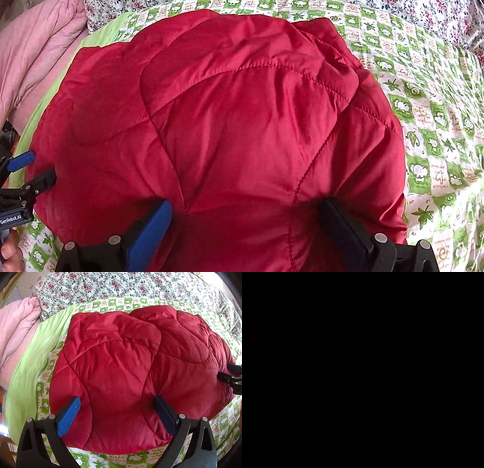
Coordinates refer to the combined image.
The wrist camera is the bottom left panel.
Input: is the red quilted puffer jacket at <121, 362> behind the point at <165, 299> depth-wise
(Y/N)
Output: N.
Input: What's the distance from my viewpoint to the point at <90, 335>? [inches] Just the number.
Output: 6.2
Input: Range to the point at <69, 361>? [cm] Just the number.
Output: 13.7
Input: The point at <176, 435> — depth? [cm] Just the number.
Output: 4.5
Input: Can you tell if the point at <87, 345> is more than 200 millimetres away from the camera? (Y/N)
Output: N.
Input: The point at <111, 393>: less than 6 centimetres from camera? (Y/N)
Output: N.
